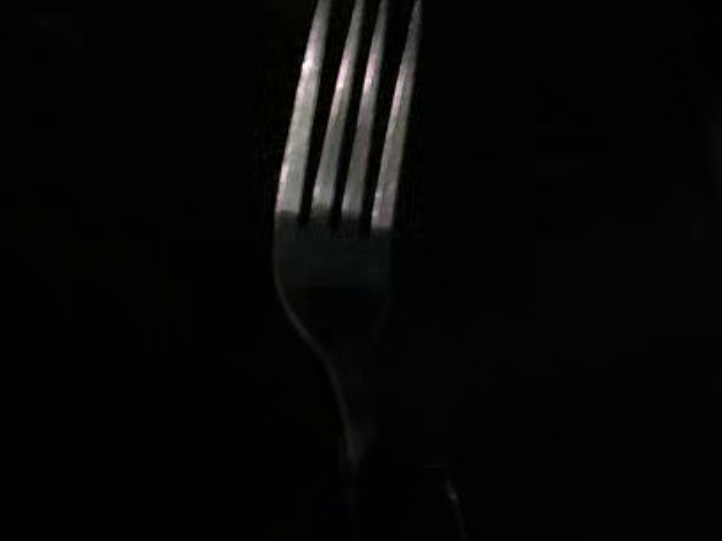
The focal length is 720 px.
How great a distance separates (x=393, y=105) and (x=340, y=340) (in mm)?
42

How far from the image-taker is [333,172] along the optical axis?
0.383ft

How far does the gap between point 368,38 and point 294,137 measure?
2.5cm

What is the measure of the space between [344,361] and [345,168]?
1.23 inches

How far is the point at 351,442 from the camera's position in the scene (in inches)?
3.93

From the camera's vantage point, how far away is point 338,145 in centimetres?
11.9

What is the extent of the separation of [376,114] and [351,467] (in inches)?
2.31

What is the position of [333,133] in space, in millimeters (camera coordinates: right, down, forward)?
(-5, -22, 119)

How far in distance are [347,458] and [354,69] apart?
0.066m

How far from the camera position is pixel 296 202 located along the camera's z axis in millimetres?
114

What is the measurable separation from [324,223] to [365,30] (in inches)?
1.55

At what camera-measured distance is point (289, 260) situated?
112 millimetres

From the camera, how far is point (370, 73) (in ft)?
0.412

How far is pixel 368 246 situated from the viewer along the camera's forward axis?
114 millimetres

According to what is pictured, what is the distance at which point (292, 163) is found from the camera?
0.384 feet

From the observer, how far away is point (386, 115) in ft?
0.402

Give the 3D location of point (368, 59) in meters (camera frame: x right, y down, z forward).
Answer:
(0.001, -0.036, 0.127)

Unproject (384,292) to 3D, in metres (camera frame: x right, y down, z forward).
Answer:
(0.004, 0.004, 0.112)
